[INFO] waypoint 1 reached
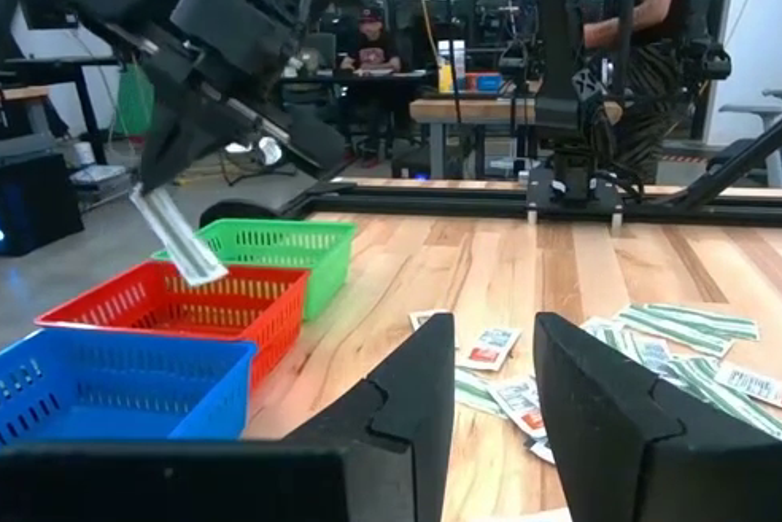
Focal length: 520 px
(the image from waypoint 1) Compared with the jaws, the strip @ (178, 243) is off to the left.
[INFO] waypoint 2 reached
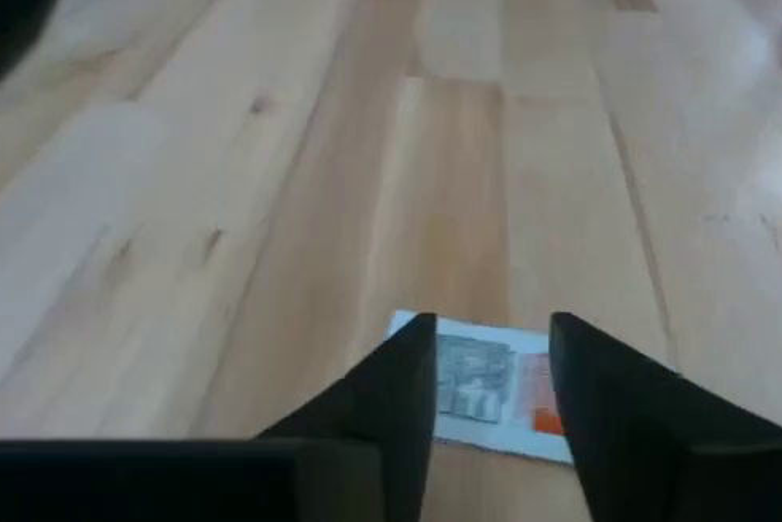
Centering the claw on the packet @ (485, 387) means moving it 0.1 centimeters left and 2.3 centimeters down.
